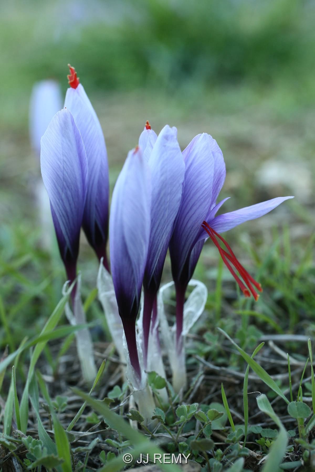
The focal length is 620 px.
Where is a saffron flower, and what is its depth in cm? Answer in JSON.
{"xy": [69, 210], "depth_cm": 14.9}
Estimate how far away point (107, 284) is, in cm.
16.3
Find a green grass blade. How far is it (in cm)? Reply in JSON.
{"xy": [38, 353], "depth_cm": 15.2}
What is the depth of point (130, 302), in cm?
13.8
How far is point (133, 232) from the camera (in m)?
0.129
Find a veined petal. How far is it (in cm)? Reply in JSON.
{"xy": [94, 167], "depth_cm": 15.2}
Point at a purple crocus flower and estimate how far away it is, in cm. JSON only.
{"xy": [160, 210], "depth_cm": 13.3}
